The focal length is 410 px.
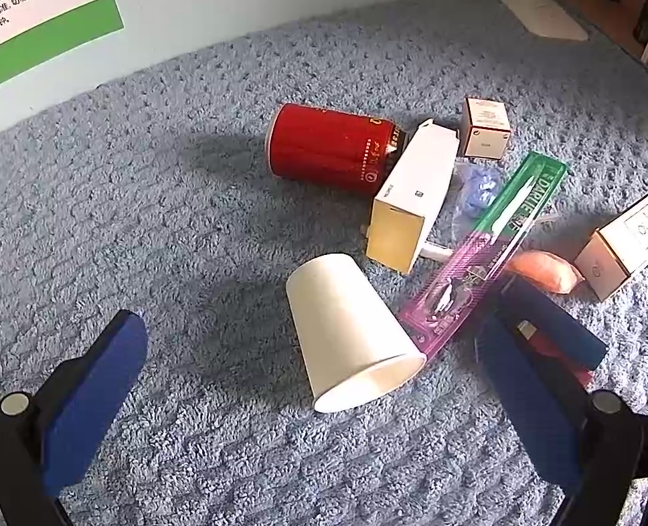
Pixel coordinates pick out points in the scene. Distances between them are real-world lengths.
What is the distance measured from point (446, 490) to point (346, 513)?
67mm

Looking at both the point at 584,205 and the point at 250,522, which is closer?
the point at 250,522

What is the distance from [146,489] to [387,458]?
0.167 meters

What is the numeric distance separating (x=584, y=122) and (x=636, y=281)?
0.205 m

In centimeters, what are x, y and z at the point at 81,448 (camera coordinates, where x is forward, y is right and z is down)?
(7.2, -5.1, 4.2)

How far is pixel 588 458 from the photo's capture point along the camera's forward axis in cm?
6.0

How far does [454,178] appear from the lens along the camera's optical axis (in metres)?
0.349

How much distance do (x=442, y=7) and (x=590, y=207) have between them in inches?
14.96

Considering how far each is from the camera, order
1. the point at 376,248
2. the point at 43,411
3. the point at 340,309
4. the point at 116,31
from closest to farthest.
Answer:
the point at 43,411 → the point at 340,309 → the point at 376,248 → the point at 116,31

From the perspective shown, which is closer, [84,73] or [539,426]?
[539,426]

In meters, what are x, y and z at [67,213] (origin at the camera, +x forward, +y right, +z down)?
(0.356, -0.257, -0.043)

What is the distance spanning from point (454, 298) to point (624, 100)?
404 millimetres

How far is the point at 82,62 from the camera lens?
16.52 inches

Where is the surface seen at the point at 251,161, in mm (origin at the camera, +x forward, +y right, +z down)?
(377, -69, -95)

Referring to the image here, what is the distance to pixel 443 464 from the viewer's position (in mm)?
247

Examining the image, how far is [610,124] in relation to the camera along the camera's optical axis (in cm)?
39.0

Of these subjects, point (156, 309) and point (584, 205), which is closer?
point (156, 309)

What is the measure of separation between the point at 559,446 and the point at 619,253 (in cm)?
26.6

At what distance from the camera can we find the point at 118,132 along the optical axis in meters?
0.408

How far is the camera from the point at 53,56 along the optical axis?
0.393 m

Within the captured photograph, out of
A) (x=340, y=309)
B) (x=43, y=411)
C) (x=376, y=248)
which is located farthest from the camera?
(x=376, y=248)

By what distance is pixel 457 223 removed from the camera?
0.330 metres

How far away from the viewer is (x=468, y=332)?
0.292 metres
